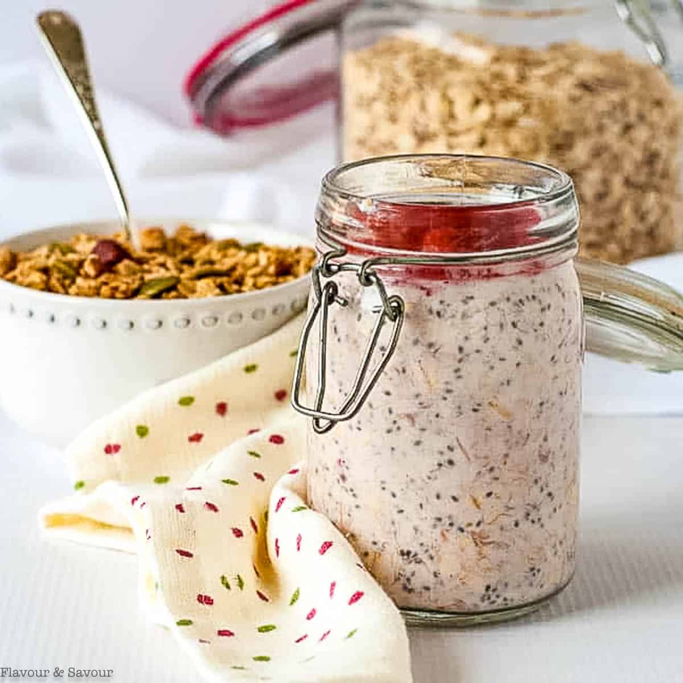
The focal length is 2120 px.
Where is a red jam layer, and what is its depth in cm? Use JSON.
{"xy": [447, 235], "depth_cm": 58.8}
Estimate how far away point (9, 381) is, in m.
0.747
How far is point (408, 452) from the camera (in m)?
0.599
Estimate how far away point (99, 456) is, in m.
0.709
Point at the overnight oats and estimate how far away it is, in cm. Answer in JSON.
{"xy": [448, 381], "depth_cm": 59.1}
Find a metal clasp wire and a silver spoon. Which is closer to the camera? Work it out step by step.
Metal clasp wire: pixel (321, 310), depth ≈ 60.0 cm
Silver spoon: pixel (81, 93), depth ≈ 84.6 cm
Compare the depths: 60.0 < 84.6
Closer: metal clasp wire
